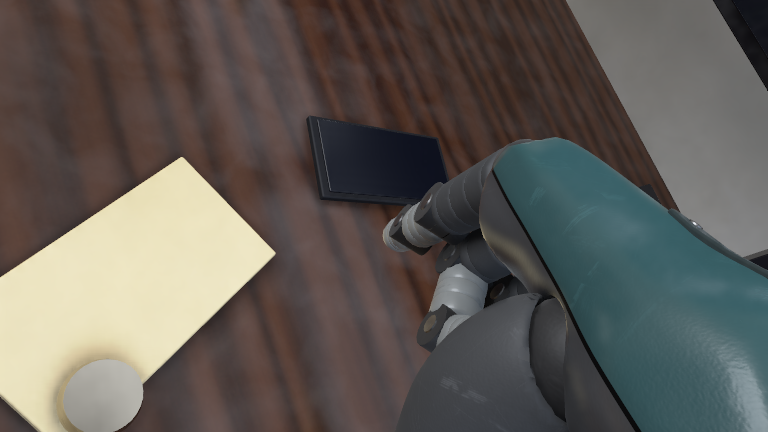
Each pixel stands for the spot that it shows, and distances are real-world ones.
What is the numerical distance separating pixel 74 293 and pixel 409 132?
384 millimetres

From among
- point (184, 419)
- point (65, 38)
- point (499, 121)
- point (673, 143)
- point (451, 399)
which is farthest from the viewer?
point (673, 143)

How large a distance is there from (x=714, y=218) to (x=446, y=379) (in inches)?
65.50

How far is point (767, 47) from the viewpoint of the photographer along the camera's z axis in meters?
0.664

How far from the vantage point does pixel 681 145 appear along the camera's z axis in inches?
60.68

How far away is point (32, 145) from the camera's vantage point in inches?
15.67

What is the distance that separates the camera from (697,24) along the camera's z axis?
146.3 cm

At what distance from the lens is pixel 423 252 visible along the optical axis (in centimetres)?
20.6

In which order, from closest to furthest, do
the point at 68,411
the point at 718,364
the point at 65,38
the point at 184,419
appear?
1. the point at 718,364
2. the point at 68,411
3. the point at 184,419
4. the point at 65,38

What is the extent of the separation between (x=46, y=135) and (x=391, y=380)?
0.335 metres

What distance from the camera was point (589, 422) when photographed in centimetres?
8.0

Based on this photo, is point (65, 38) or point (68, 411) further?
point (65, 38)

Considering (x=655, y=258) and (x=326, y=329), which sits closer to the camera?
(x=655, y=258)

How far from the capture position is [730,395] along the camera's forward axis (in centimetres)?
6.7

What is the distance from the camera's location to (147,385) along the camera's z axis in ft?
1.237

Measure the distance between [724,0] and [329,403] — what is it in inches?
26.68

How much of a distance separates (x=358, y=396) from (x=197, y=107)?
286mm

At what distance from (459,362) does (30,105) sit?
0.426 m

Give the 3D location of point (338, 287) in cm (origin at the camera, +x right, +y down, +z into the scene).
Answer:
(-4.1, 6.4, 49.5)

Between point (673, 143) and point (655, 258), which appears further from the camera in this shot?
point (673, 143)

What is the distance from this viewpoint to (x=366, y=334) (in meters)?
0.491

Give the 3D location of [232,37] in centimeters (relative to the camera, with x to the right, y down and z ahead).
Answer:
(-14.8, -17.5, 54.3)

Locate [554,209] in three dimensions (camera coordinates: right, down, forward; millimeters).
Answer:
(33, -1, 109)
